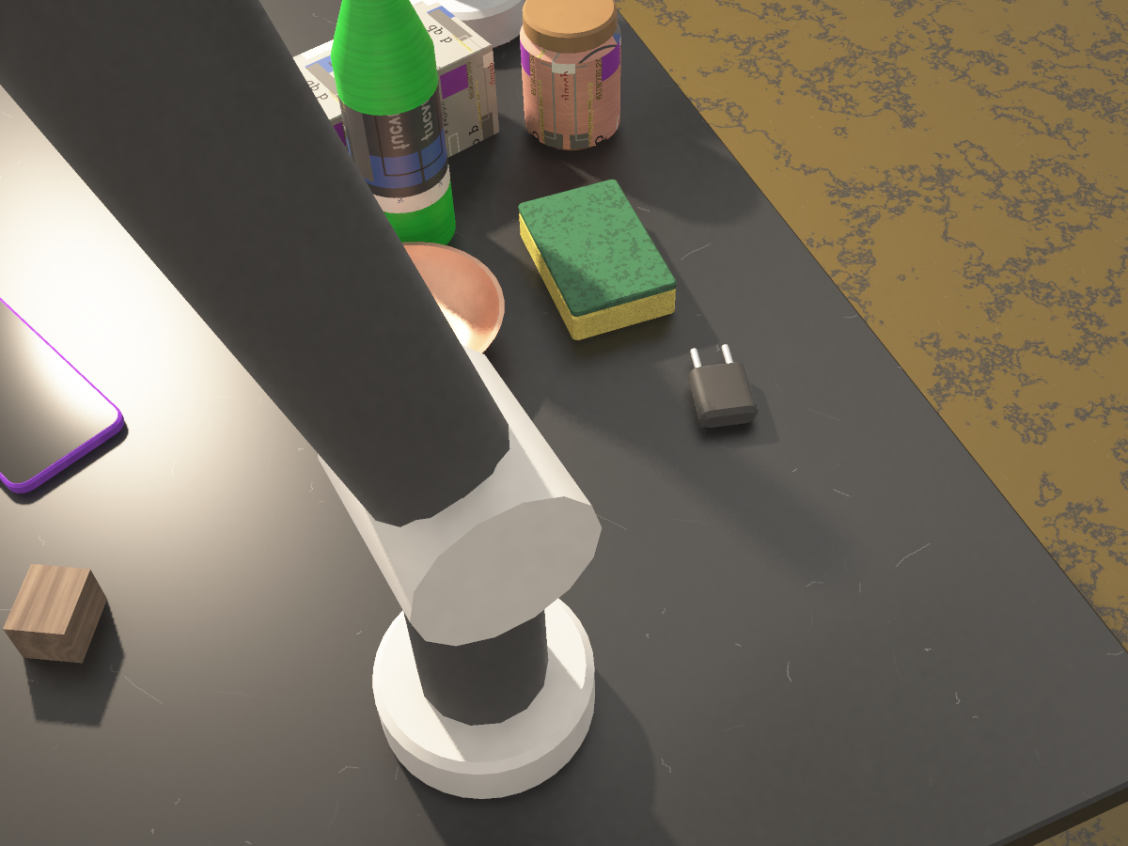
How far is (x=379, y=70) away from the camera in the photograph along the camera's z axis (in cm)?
73.5

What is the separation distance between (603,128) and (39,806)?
0.547 m

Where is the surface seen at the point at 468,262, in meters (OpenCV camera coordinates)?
(-0.059, -0.098, 0.803)

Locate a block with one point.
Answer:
(55, 613)

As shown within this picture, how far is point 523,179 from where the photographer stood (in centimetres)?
89.3

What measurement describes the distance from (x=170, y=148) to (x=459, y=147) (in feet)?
2.023

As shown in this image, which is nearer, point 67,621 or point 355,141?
point 67,621

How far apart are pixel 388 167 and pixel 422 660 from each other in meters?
0.336

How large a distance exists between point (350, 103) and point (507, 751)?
0.386 meters

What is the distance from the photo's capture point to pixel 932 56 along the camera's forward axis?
200.6 centimetres

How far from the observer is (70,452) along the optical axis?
2.438ft

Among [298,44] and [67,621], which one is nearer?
[67,621]

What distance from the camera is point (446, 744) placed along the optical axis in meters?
0.596

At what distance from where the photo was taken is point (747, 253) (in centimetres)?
84.2

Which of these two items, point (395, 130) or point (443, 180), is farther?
point (443, 180)

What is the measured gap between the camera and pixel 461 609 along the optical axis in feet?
1.602

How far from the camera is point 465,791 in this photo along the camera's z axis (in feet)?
1.992

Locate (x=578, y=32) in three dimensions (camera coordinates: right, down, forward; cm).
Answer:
(0.9, -24.9, 83.5)

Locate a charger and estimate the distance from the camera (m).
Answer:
(722, 392), 0.749 m
